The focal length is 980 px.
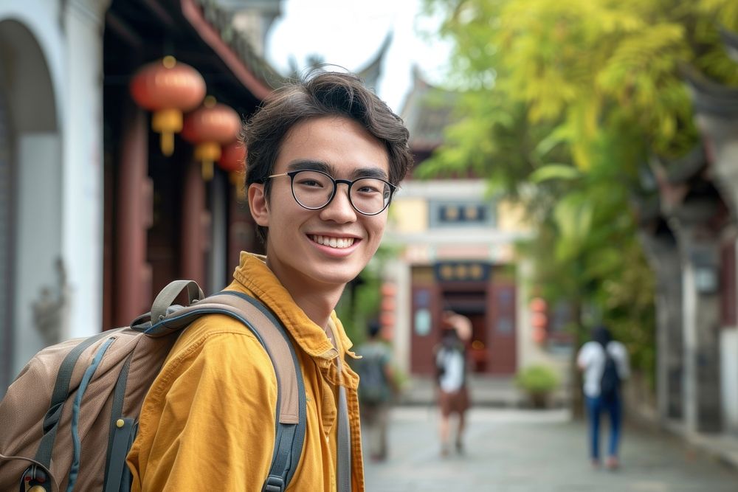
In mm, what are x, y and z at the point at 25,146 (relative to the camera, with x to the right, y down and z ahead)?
(-1980, -574, 5637)

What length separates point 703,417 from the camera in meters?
12.7

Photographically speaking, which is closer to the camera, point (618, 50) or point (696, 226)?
point (618, 50)

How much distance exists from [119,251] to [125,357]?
222 inches

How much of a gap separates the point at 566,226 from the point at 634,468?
4775mm

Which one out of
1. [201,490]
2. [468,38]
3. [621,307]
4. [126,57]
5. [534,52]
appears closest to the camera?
[201,490]

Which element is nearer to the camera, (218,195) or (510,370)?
(218,195)

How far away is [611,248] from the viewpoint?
17.4 metres

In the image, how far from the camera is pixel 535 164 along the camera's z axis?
16.4 metres

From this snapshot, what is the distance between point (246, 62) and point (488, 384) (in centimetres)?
2047

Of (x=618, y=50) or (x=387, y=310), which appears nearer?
(x=618, y=50)

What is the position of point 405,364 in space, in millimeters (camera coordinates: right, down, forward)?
(1064, 3460, 28484)

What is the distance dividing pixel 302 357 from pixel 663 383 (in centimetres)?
1417

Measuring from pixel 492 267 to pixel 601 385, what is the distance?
61.2 feet

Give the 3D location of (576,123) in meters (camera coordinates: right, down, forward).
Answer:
(2.00, -1.18, 9.43)

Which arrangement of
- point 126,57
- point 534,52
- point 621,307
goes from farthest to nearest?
point 621,307 > point 534,52 > point 126,57

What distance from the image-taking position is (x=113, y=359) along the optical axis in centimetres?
167

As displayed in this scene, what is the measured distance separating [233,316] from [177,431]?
7.8 inches

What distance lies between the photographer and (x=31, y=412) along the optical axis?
5.50 ft

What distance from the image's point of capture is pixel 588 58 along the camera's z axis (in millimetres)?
9109

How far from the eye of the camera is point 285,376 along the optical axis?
1575mm

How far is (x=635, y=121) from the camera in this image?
1166 centimetres

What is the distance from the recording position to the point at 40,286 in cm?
564
